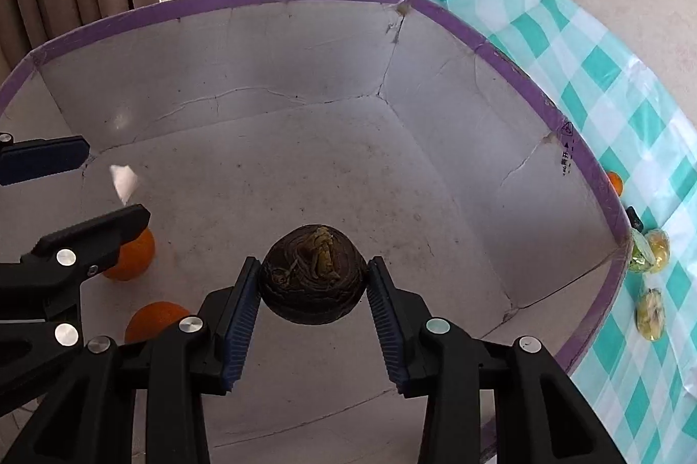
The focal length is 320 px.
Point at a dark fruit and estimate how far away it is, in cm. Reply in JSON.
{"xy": [312, 273], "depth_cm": 10.8}
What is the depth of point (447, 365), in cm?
6.1
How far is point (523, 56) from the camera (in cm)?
28.7
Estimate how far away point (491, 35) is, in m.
0.276
